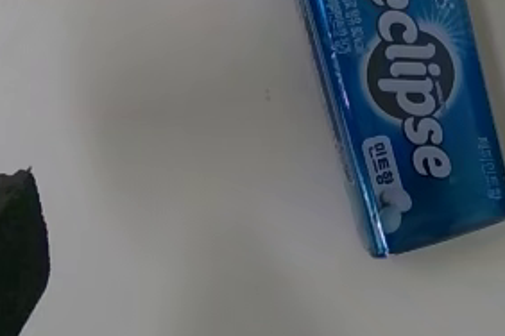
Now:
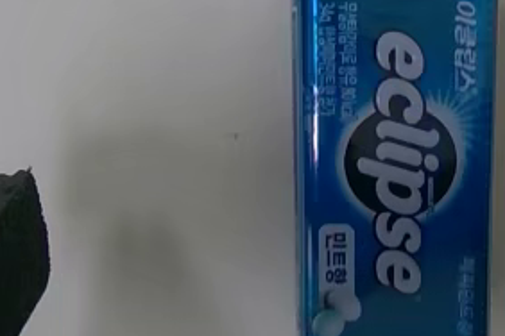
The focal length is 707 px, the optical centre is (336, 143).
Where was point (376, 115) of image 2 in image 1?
[383, 42]
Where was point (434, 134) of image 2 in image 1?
[430, 47]
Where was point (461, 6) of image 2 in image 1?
out of view
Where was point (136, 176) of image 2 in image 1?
[197, 151]
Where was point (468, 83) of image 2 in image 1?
[445, 0]
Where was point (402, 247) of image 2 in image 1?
[429, 142]
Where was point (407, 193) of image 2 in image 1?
[422, 98]
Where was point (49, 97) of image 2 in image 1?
[109, 105]
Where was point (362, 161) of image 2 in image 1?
[381, 82]
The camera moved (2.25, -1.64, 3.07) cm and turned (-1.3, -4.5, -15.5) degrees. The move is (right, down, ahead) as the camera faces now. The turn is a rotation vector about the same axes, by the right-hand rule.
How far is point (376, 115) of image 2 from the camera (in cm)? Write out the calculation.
Same point in image 1: (383, 42)
Lens distortion: small
Without the rotation = (383, 42) rotated by (1.3, 4.5, 15.5) degrees = (467, 49)
Disparity in x = 467 - 376 = 91 px
Pixels from centre = 467 - 336 = 131 px
Depth = (focal length * move right - pixels from centre * move ahead) / disparity = (707 * 2.25 - 131 * 3.07) / 91 = (1590.75 - 402.17) / 91 = 1188.58 / 91 = 13.1 cm
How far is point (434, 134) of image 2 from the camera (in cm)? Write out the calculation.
Same point in image 1: (430, 47)
Lens distortion: small
Without the rotation = (430, 47) rotated by (1.3, 4.5, 15.5) degrees = (512, 66)
Disparity in x = 512 - 434 = 78 px
Pixels from centre = 512 - 336 = 176 px
Depth = (focal length * move right - pixels from centre * move ahead) / disparity = (707 * 2.25 - 176 * 3.07) / 78 = (1590.75 - 540.32) / 78 = 1050.43 / 78 = 13.5 cm
